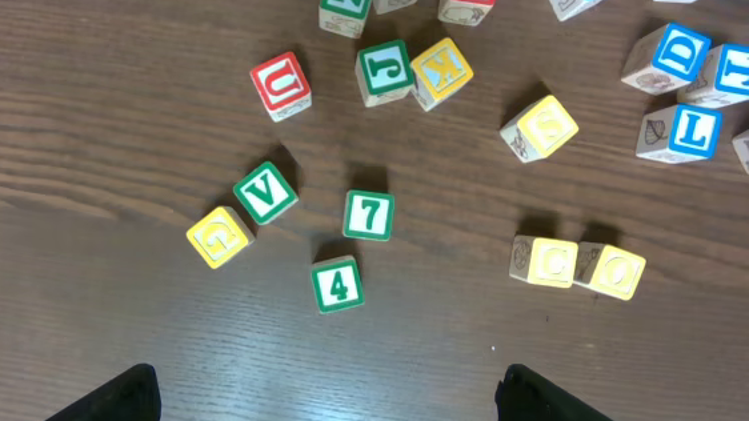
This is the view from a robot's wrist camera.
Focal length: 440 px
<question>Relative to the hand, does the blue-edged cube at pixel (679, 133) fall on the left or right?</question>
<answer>right</answer>
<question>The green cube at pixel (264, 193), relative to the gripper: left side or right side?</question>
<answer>left</answer>
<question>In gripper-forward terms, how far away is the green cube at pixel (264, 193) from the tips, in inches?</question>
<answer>7.4 in</answer>
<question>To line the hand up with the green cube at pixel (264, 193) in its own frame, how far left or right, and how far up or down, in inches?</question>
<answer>left by 1.5 in, down by 1.0 in</answer>
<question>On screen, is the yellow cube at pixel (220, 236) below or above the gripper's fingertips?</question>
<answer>above</answer>
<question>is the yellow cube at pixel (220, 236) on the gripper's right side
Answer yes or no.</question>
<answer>no</answer>
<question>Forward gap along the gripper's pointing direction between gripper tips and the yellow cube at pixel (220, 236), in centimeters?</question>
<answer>17.8 cm</answer>
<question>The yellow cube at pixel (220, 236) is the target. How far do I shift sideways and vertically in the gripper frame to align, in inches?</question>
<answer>left by 2.6 in, down by 2.0 in</answer>
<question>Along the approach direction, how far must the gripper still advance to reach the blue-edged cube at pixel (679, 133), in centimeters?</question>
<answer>20.7 cm</answer>
